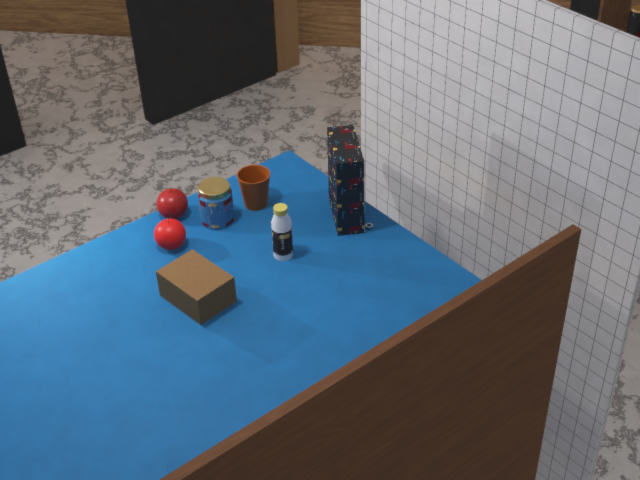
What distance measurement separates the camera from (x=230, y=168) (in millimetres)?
4046

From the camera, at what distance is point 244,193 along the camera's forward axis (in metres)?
2.213

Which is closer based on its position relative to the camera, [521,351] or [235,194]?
[521,351]

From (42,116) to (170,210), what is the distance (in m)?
2.493

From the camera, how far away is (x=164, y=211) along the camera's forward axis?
7.178 ft

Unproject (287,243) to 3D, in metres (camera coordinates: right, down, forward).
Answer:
(-0.071, 0.008, 2.068)

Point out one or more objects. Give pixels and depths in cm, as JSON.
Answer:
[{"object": "jar", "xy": [215, 203], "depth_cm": 213.9}, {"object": "cup", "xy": [254, 186], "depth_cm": 218.6}]

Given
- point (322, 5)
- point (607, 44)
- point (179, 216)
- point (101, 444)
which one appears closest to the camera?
point (101, 444)

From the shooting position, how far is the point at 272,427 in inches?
55.39

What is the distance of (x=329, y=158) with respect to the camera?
216.8 cm

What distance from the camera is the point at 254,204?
2227 mm

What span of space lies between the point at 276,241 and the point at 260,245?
3.37 inches

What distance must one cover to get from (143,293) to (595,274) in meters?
1.001

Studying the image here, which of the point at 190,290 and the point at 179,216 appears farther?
the point at 179,216

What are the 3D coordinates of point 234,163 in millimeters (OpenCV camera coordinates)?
(-369, -330, 4075)

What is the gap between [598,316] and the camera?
216.5cm

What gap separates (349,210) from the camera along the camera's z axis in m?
2.118

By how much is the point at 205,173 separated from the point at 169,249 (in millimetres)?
1934
